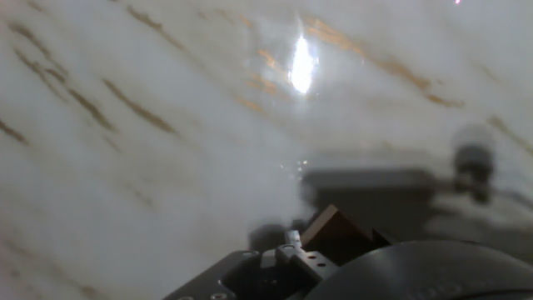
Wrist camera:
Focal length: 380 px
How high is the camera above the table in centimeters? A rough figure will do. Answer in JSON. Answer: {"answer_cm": 29}
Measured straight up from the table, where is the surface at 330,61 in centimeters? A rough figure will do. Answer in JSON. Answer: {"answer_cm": 0}
